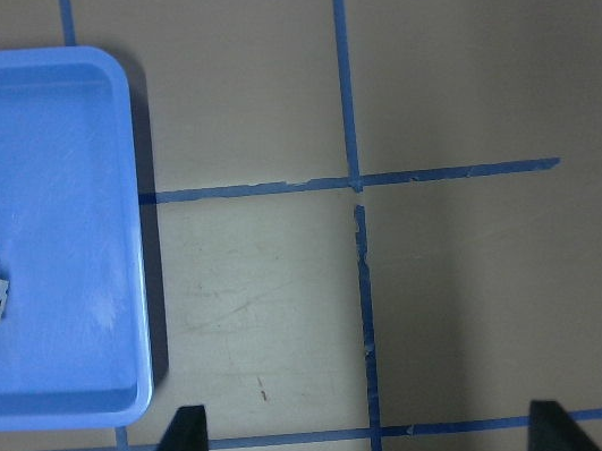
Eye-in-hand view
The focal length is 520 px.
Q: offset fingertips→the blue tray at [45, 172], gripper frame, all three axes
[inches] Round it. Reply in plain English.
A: 10 in left, 3 in up and 13 in forward, gripper frame.
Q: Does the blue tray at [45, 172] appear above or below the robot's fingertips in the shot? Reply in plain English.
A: In the shot, the blue tray at [45, 172] is above the robot's fingertips.
